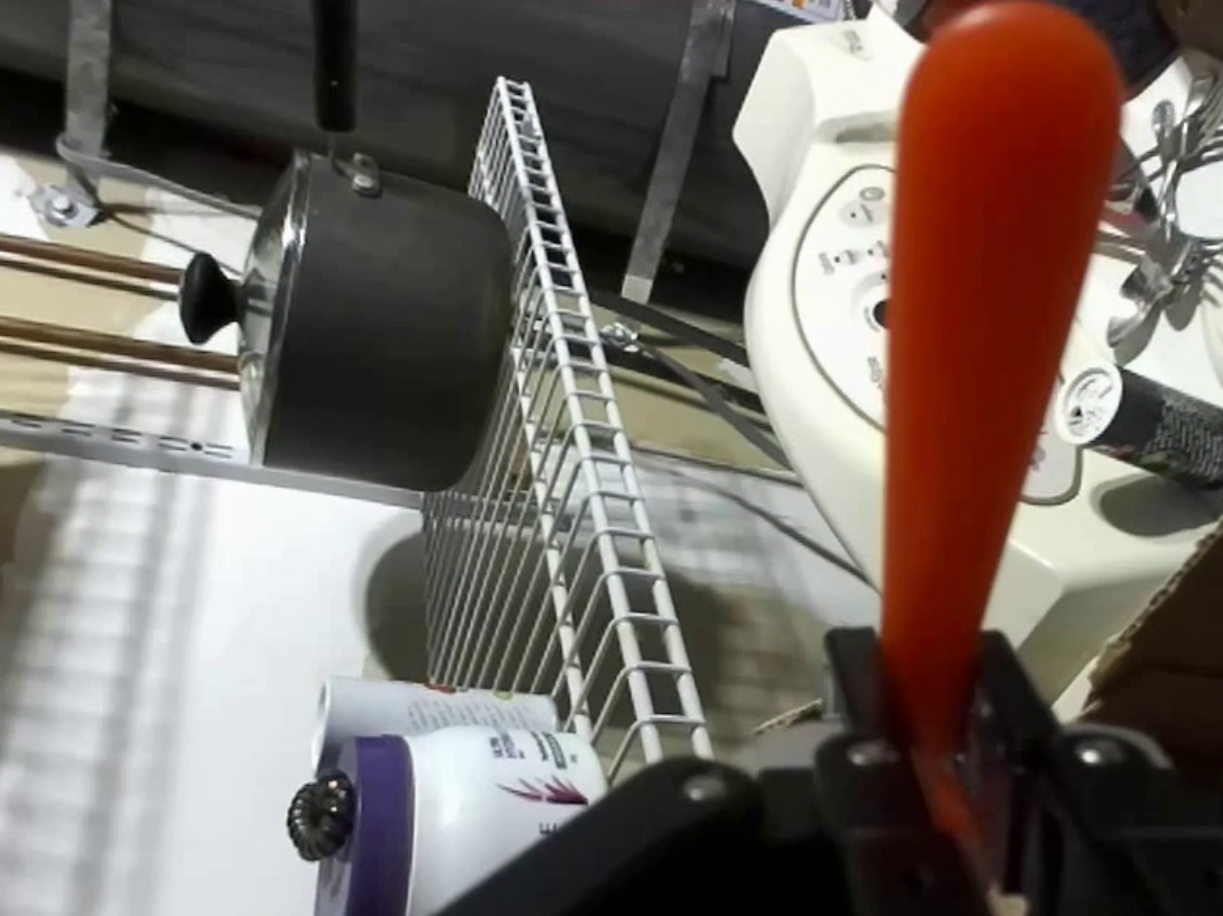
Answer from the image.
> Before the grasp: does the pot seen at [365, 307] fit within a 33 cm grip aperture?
Yep
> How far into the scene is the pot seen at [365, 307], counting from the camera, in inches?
24.5 in
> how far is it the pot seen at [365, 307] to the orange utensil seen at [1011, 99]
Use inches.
22.9 in
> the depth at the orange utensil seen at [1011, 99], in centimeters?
9.0 cm
